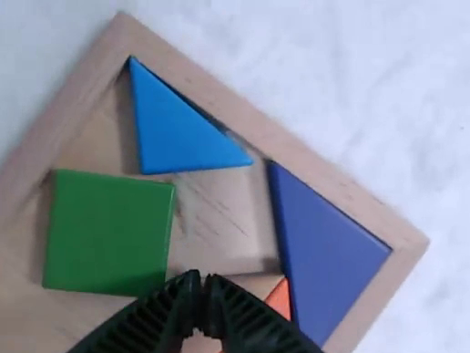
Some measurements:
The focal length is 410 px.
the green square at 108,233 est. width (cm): 3.8
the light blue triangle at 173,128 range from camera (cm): 12.7
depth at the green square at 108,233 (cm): 12.8
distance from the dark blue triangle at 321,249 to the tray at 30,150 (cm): 9.7
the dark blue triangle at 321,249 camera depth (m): 0.132
